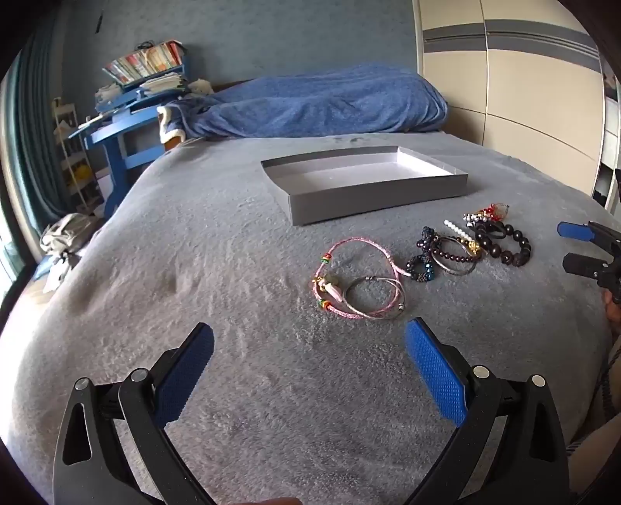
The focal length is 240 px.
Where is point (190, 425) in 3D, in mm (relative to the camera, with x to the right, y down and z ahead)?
(-63, 89, 91)

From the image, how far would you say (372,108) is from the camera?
930 mm

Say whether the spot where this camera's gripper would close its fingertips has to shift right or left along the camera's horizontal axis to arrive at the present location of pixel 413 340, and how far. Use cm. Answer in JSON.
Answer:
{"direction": "right", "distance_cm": 4.9}

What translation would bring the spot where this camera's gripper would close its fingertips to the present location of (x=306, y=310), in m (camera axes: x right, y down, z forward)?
(-0.003, 0.002, 0.032)

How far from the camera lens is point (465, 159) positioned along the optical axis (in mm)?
560

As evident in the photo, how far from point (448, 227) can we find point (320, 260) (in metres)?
0.160

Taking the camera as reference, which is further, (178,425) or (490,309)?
(490,309)

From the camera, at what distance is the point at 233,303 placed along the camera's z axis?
17.0 centimetres

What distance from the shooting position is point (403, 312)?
6.05 inches

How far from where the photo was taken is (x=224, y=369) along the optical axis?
4.87 inches

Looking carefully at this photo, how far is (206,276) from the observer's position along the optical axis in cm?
19.8

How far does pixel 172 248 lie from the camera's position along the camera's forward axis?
0.236 meters

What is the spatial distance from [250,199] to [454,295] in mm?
287

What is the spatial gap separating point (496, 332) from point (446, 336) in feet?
0.140

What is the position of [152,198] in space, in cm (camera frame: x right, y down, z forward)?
(-29.1, -10.8, 36.2)

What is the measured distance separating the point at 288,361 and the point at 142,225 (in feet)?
0.943

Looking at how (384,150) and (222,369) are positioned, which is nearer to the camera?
(222,369)

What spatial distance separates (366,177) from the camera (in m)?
0.379

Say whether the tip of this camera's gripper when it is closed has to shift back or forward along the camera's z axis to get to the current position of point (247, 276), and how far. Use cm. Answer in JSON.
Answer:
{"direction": "forward", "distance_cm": 6.5}

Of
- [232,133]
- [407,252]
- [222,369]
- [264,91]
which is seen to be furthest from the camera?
[264,91]

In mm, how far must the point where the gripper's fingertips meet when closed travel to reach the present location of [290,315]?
32

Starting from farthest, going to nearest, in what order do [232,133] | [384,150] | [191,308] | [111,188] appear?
[111,188], [232,133], [384,150], [191,308]

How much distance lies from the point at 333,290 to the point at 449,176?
0.836 feet

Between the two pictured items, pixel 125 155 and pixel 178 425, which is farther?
pixel 125 155

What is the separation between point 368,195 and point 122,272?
288 millimetres

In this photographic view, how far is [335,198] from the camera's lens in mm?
249

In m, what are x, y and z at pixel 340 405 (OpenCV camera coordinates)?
(0.015, 0.075, 0.104)
